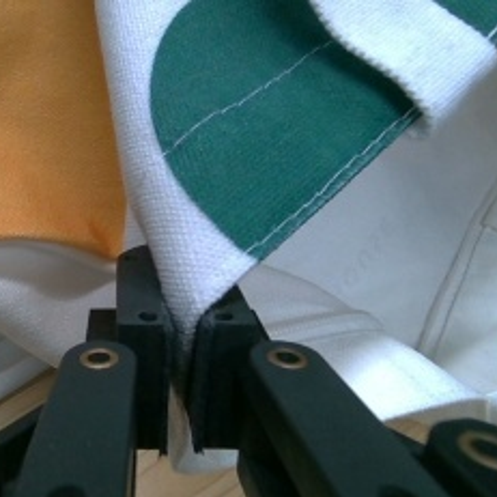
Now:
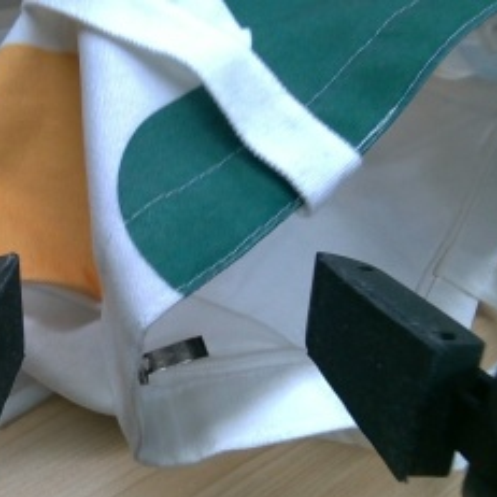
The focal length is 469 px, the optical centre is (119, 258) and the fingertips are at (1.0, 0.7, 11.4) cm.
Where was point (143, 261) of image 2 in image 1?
[194, 208]
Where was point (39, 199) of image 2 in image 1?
[32, 134]
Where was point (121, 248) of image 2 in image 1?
[161, 190]
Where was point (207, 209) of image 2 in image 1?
[280, 131]
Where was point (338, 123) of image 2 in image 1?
[460, 4]
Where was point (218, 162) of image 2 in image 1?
[288, 65]
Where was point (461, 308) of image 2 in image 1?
out of view
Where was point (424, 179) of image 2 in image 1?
[476, 115]
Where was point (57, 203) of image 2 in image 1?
[55, 140]
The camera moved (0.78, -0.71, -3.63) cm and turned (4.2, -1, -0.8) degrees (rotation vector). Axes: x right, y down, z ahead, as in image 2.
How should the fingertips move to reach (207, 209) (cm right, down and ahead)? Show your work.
Same point in image 1: (280, 131)
Lens distortion: small
Without the rotation = (280, 131) rotated by (-4.2, 1, 0.8) degrees = (288, 169)
Disparity in x = 288 - 207 = 81 px
Pixels from centre = 288 - 119 = 169 px
Depth = (focal length × move right - pixels from centre × move ahead) / disparity = (469 × 0.78 - 169 × (-3.63)) / 81 = (365.82 - (-613.47)) / 81 = 979.29 / 81 = 12.1 cm
Right of the camera = (x - centre x) × depth / focal length = (207 - 119) × 12.1 / 469 = 2.3 cm
Down from the camera = (y - centre y) × depth / focal length = (209 - 258) × 12.1 / 469 = -1.3 cm
From the fingertips = (right, down, depth) - fingertips = (2.3, -1.3, 12.1) - (1.0, 0.7, 11.4) = (1.3, -2.0, 0.7) cm
Would closing now pinch that exact spot? maybe
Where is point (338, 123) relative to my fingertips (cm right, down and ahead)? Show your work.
Same point in image 1: (460, 4)
Lens distortion: small
Without the rotation = (460, 4) rotated by (-4.2, 1, 0.8) degrees = (463, 49)
Disparity in x = 463 - 338 = 125 px
Pixels from centre = 463 - 119 = 344 px
Depth = (focal length × move right - pixels from centre × move ahead) / disparity = (469 × 0.78 - 344 × (-3.63)) / 125 = (365.82 - (-1248.72)) / 125 = 1614.54 / 125 = 12.9 cm
Right of the camera = (x - centre x) × depth / focal length = (338 - 119) × 12.9 / 469 = 6.0 cm
Down from the camera = (y - centre y) × depth / focal length = (123 - 258) × 12.9 / 469 = -3.7 cm
From the fingertips = (right, down, depth) - fingertips = (6.0, -3.7, 12.9) - (1.0, 0.7, 11.4) = (5.0, -4.4, 1.5) cm
Would closing now pinch that exact spot? no
